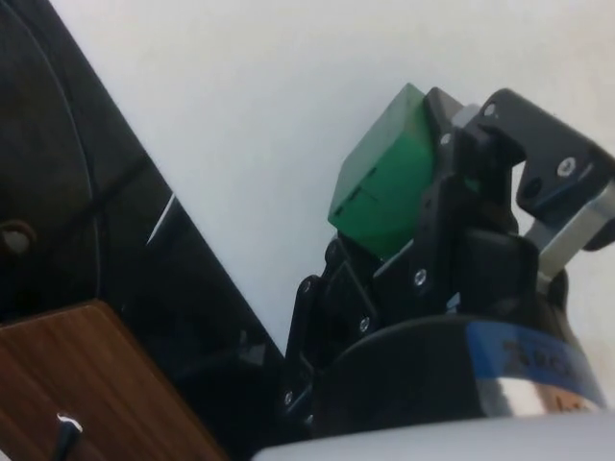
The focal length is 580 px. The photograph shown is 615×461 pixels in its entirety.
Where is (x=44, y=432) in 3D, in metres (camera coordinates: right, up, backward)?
(-0.372, -0.269, -0.827)

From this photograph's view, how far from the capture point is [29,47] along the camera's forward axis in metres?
1.377

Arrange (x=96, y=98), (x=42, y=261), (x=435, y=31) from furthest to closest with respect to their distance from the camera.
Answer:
(x=96, y=98), (x=42, y=261), (x=435, y=31)

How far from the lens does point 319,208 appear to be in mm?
438

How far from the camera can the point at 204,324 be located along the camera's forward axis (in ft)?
5.711

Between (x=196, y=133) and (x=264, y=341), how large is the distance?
1350 mm

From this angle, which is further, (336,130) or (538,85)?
(336,130)

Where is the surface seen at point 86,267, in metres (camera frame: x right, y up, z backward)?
(-0.603, -0.071, -1.585)

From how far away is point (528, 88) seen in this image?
34.8 centimetres

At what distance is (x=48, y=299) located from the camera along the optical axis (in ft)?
5.550

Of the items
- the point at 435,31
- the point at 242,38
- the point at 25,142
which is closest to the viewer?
the point at 435,31

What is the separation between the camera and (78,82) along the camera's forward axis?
1.308 m

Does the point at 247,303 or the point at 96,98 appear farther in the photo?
the point at 96,98

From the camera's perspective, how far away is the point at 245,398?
6.118 ft

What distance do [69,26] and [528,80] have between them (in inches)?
11.97

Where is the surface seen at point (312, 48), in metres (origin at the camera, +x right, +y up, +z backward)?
(0.002, 0.121, -0.368)

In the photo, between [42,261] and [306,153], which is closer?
[306,153]

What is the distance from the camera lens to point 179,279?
166.0 centimetres

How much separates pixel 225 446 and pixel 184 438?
0.350ft

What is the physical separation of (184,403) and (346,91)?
47.3 cm

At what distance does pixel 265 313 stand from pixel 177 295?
48.15 inches

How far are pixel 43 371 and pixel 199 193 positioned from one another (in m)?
0.423

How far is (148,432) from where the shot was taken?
0.755 m
